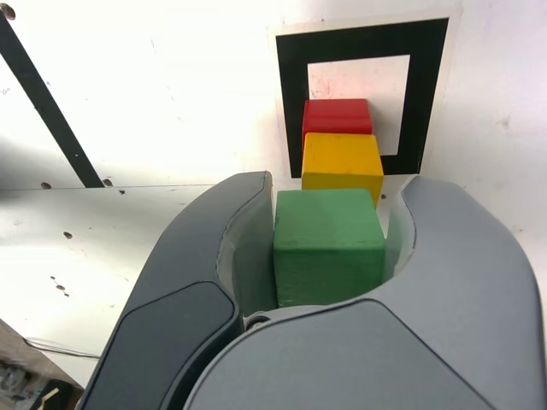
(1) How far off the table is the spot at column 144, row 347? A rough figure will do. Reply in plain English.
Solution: Measured up from the table, the spot at column 144, row 347 is at 0.19 m.
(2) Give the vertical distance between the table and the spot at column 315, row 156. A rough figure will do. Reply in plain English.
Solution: Measured up from the table, the spot at column 315, row 156 is at 0.07 m.
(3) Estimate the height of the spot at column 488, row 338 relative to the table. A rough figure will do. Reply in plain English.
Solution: The spot at column 488, row 338 is 0.19 m above the table.
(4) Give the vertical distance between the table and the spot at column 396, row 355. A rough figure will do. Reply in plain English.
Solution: Measured up from the table, the spot at column 396, row 355 is at 0.19 m.
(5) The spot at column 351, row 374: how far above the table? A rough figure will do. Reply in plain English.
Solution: The spot at column 351, row 374 is 0.19 m above the table.
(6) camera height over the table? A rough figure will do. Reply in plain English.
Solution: The lens's height over the table is 0.22 m.
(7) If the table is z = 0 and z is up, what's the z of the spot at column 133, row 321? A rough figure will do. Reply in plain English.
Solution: Relative to the table, the height of the spot at column 133, row 321 is 0.18 m.
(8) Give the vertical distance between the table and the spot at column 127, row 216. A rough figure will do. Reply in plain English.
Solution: Relative to the table, the height of the spot at column 127, row 216 is 0.00 m.
